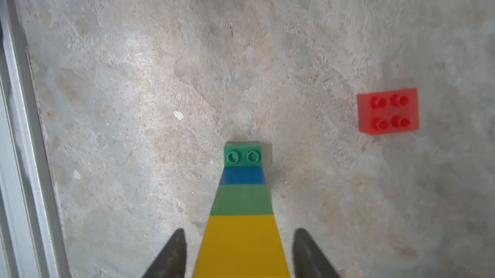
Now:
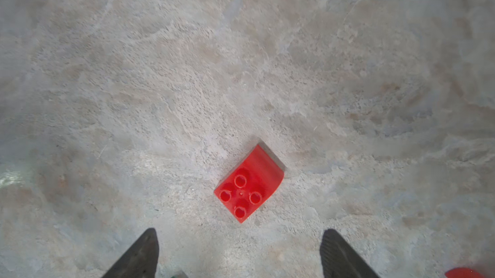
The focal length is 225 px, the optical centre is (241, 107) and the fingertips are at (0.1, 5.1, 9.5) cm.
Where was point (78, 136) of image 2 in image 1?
out of view
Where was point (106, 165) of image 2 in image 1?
[271, 3]
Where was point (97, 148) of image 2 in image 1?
out of view
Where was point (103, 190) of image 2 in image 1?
[252, 23]
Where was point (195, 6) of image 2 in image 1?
out of view
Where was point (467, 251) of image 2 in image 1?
[493, 273]
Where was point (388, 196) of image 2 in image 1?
[472, 199]
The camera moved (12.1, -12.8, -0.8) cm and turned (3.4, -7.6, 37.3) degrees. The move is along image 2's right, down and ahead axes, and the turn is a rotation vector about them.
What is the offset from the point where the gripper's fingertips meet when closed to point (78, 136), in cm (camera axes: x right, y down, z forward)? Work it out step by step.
Match in image 1: out of view, so can't triangulate
Depth ≈ 20.6 cm
Right of the camera ≈ -15.0 cm
Down from the camera ≈ 2.4 cm
Offset = (right, down, depth) - fingertips = (-15.0, 2.4, 20.6) - (0.1, 5.1, 9.5) = (-15.1, -2.7, 11.1) cm
Would closing now pinch that exact spot? no
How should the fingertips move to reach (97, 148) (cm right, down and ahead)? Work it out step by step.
Match in image 1: out of view, so can't triangulate
Depth ≈ 20.5 cm
Right of the camera ≈ -13.2 cm
Down from the camera ≈ 3.4 cm
Offset = (right, down, depth) - fingertips = (-13.2, 3.4, 20.5) - (0.1, 5.1, 9.5) = (-13.3, -1.7, 11.0) cm
Would closing now pinch that exact spot? no
